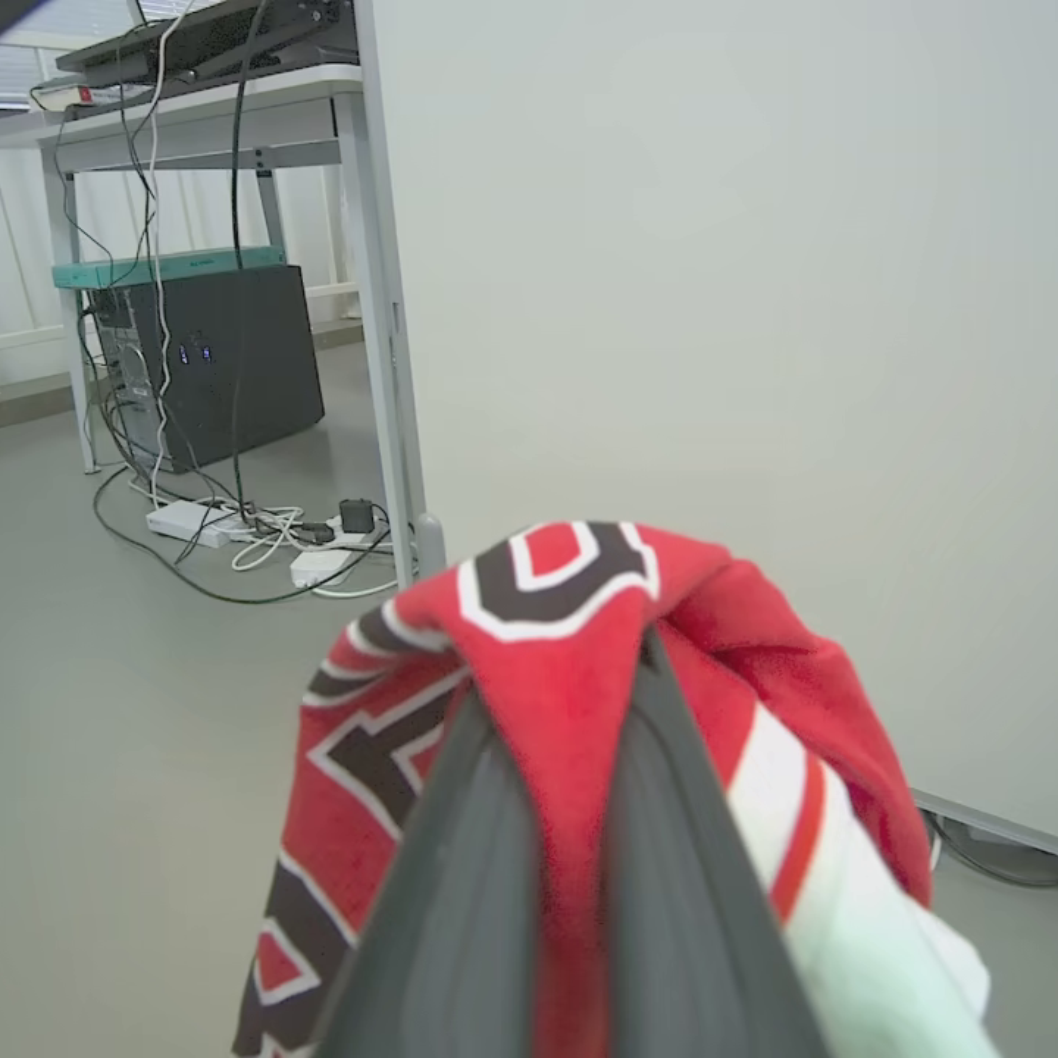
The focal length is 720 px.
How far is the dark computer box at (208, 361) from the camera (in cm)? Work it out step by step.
True size: about 58.3 cm
Opposite edges: (112, 383), (312, 338)
Size in the image = sqrt((312 - 112)^2 + (383 - 338)^2) = 205 px
Depth = focal length * true size / size in the image = 720 * 58.3 / 205 = 204.8 cm
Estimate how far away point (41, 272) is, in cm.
257.4
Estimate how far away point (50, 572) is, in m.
1.38
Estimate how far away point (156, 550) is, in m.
1.44
